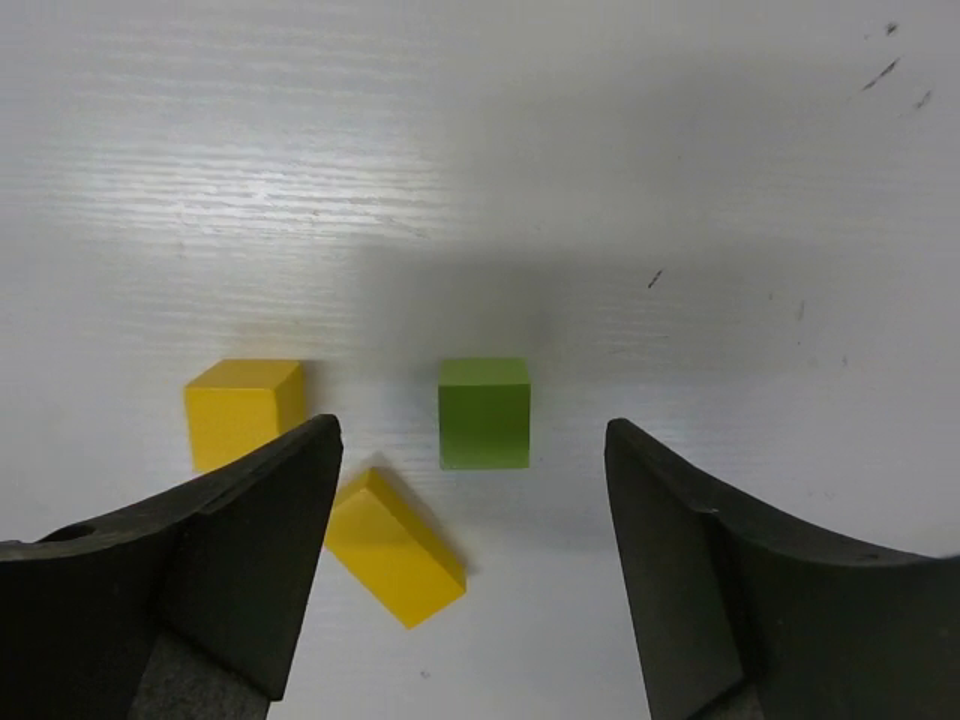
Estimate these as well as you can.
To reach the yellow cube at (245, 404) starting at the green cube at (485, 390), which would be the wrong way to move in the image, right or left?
Right.

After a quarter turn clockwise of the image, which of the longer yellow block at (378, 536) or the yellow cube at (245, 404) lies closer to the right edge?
The yellow cube.

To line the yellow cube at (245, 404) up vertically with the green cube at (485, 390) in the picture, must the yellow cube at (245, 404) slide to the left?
No.

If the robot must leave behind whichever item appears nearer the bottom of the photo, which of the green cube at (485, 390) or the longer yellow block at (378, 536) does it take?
The green cube.

